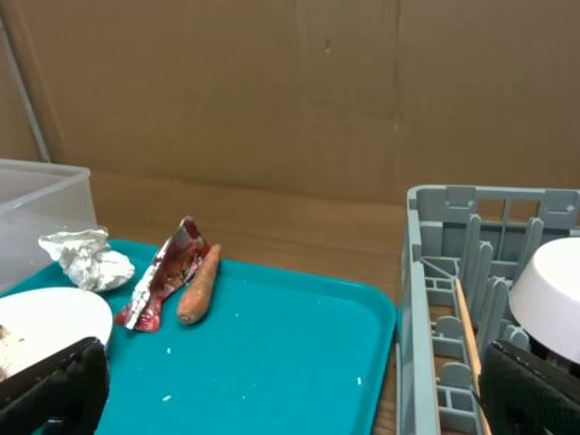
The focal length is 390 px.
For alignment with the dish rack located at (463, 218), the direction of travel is right.
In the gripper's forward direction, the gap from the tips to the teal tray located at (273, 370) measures 174 mm.
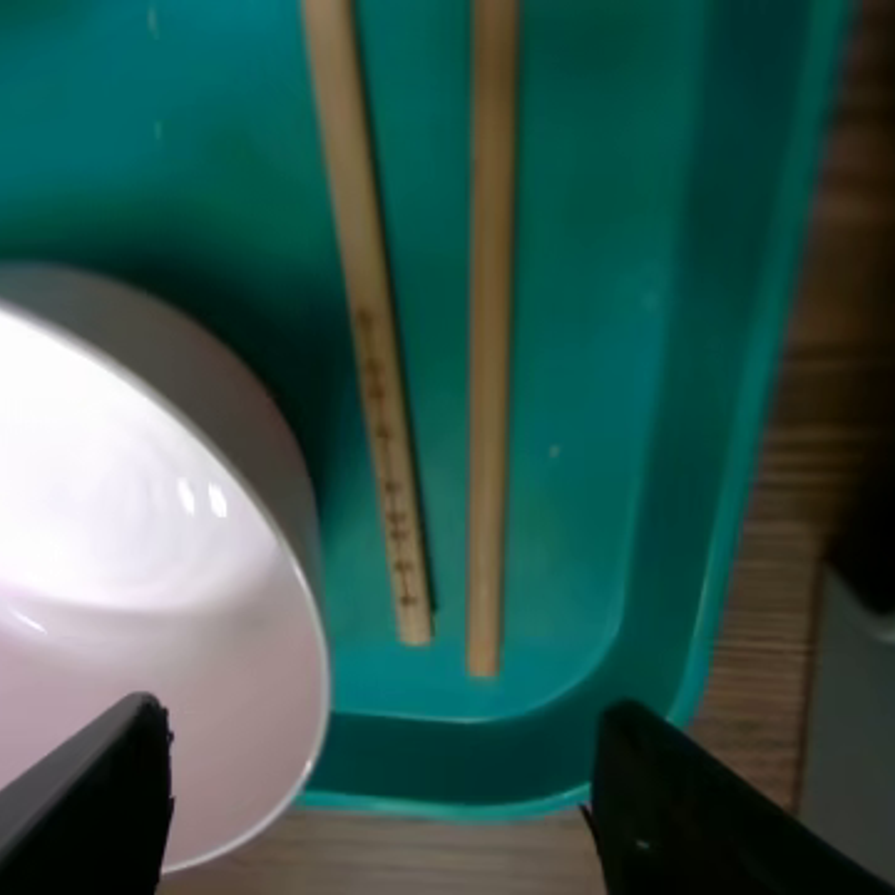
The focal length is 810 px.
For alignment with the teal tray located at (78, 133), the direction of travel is left.
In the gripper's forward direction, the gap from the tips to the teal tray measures 73 mm.
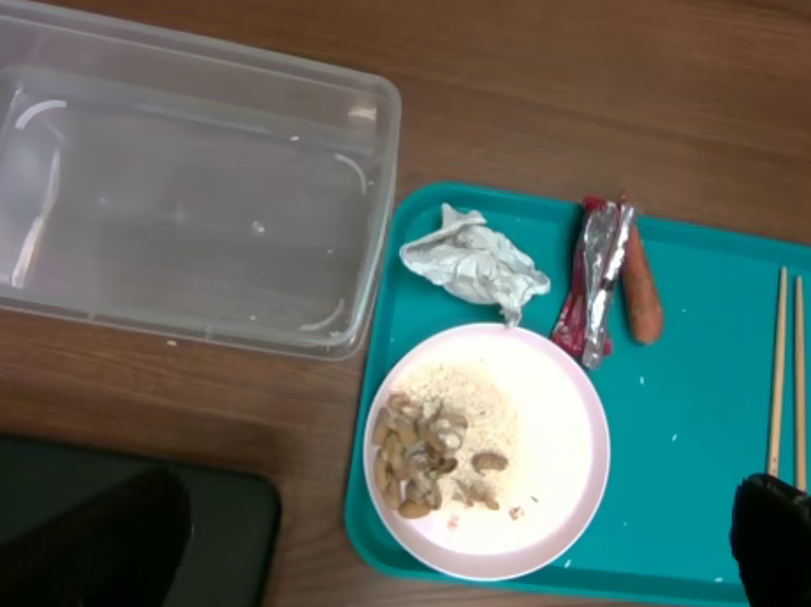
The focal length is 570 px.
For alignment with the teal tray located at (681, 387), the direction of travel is right.
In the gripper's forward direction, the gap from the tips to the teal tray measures 324 mm.
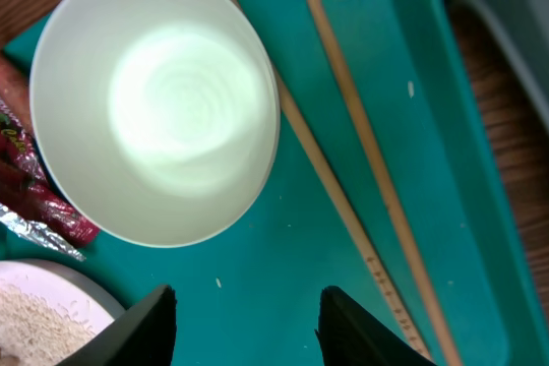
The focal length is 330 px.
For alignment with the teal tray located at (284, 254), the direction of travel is right.
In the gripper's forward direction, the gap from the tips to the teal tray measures 90 mm.
